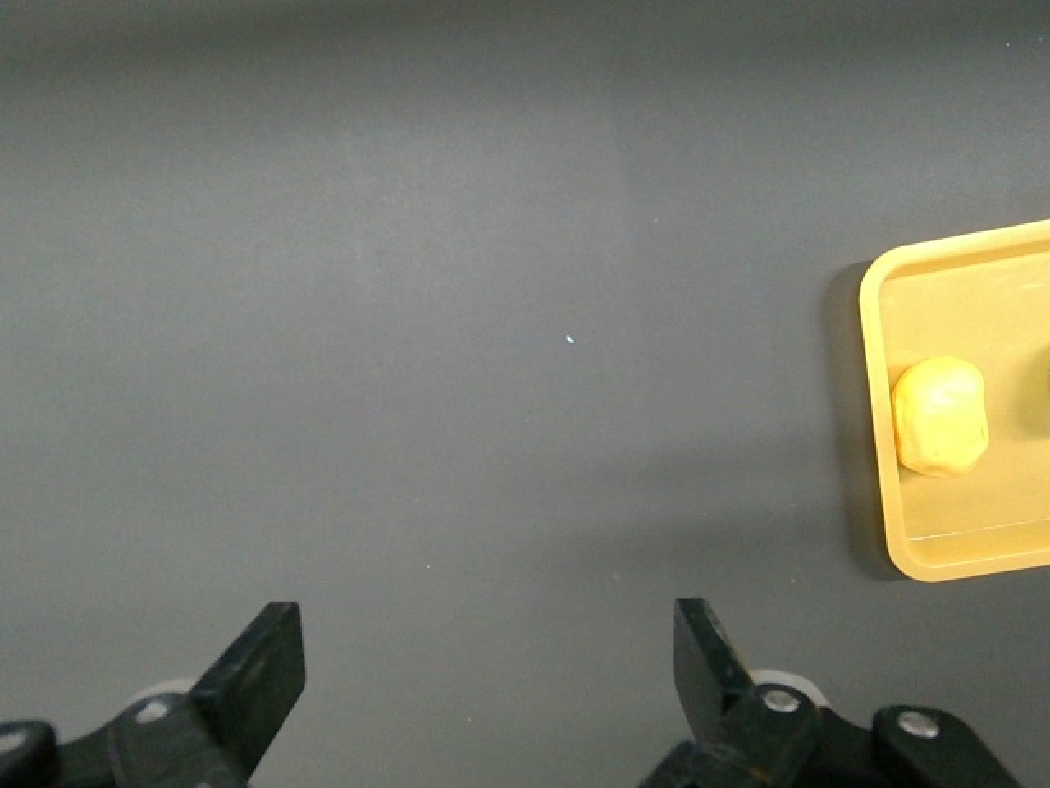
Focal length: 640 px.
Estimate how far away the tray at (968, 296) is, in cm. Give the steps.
Physical size ~ 26.2 cm
Edges: (954, 237), (954, 577)
Apparent size = 577 - 237 = 340 px
Distance from the camera = focal length * physical size / apparent size = 640 * 26.2 / 340 = 49.3 cm
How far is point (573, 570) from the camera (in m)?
0.533
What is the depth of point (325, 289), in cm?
51.4
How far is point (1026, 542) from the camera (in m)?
0.501
